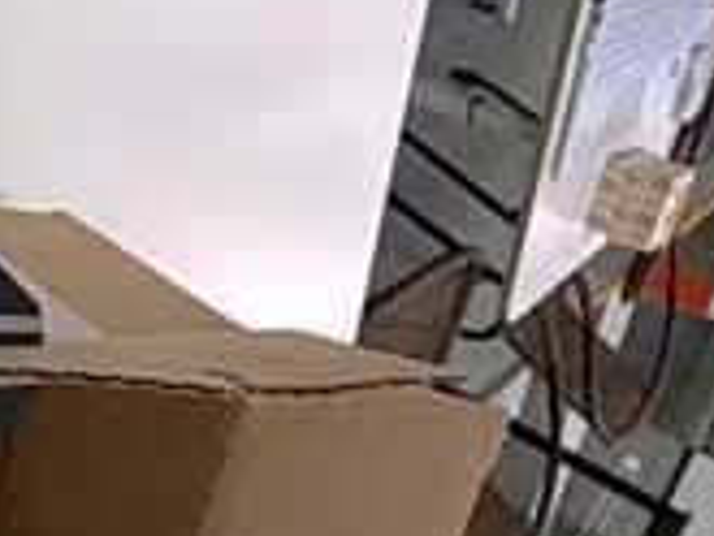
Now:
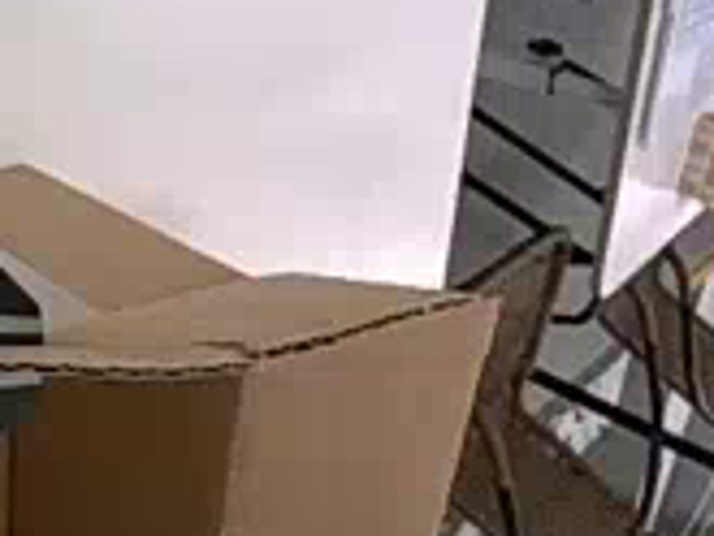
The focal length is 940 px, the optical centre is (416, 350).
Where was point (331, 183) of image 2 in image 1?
[259, 223]
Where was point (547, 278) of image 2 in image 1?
[457, 295]
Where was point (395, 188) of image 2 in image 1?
[320, 227]
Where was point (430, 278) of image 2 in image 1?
[347, 311]
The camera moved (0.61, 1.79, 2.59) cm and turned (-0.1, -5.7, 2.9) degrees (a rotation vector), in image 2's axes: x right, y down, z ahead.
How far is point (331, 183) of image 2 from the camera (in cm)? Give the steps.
Same point in image 1: (259, 223)
Lens distortion: small
With the camera's turn undone = (259, 223) rotated by (0.1, 5.7, -2.9) degrees = (348, 229)
Parallax in y = 229 − 183 = 46 px
Pixels from centre = 229 − 350 = -121 px
Depth = (focal length × move down − pixels from centre × move ahead) / parallax = (940 × 1.79 − (-121) × 2.59) / 46 = (1682.6 − (-313.39)) / 46 = 1995.99 / 46 = 43.4 cm
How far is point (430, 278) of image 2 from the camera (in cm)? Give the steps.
Same point in image 1: (347, 311)
Lens distortion: small
With the camera's turn undone = (347, 311) rotated by (0.1, 5.7, -2.9) degrees = (439, 311)
Parallax in y = 311 − 278 = 33 px
Pixels from centre = 311 − 350 = -39 px
Depth = (focal length × move down − pixels from centre × move ahead) / parallax = (940 × 1.79 − (-39) × 2.59) / 33 = (1682.6 − (-101.01)) / 33 = 1783.61 / 33 = 54.0 cm
